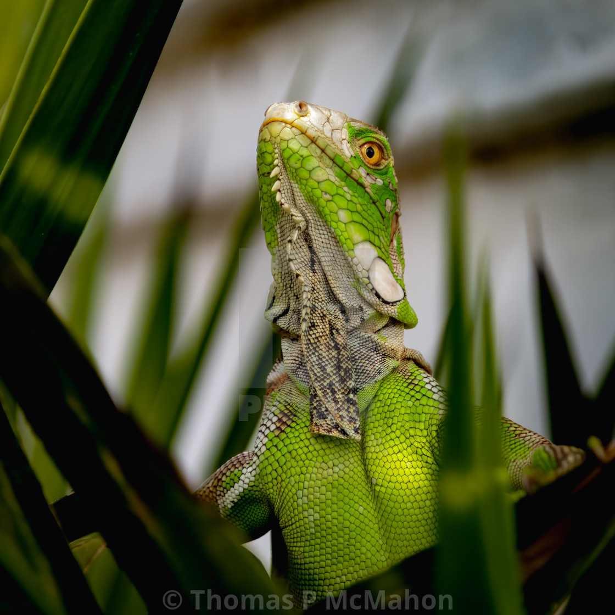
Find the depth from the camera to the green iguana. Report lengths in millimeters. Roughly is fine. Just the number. 205
